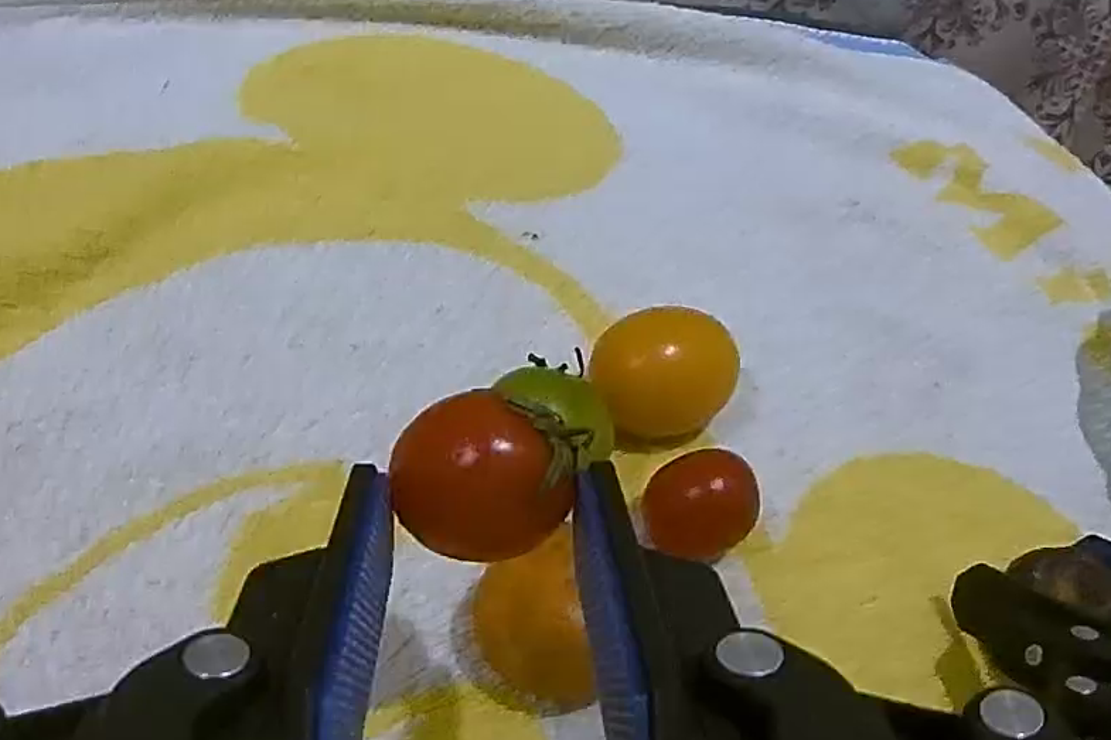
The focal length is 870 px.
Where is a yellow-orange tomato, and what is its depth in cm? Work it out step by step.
Position in the image: (668, 364)
Endpoints: (634, 312), (701, 429)
Span in pixels = √((701 - 634)² + (429 - 312)²) = 135 px
True span ≈ 3.7 cm
Depth = focal length × true span / span in pixels = 870 × 3.7 / 135 = 23.8 cm
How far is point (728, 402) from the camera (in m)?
0.25
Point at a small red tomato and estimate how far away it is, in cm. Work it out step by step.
Position in the image: (479, 486)
Endpoints: (417, 416), (532, 546)
Span in pixels = √((532 - 417)² + (546 - 416)²) = 174 px
True span ≈ 2.5 cm
Depth = focal length × true span / span in pixels = 870 × 2.5 / 174 = 12.5 cm
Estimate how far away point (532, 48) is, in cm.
41.3
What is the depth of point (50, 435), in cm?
19.6
